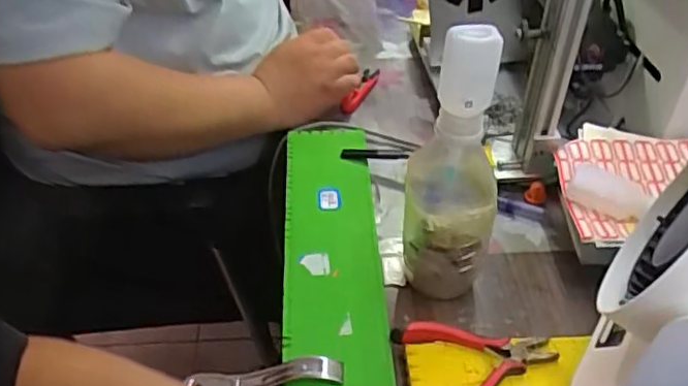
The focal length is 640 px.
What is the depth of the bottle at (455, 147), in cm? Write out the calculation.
Opposite edges: (457, 25), (446, 299)
Physical span ≈ 20.5 cm
Span in pixels = √((457 - 446)² + (299 - 25)²) = 274 px
Depth = focal length × physical span / span in pixels = 640 × 20.5 / 274 = 47.9 cm
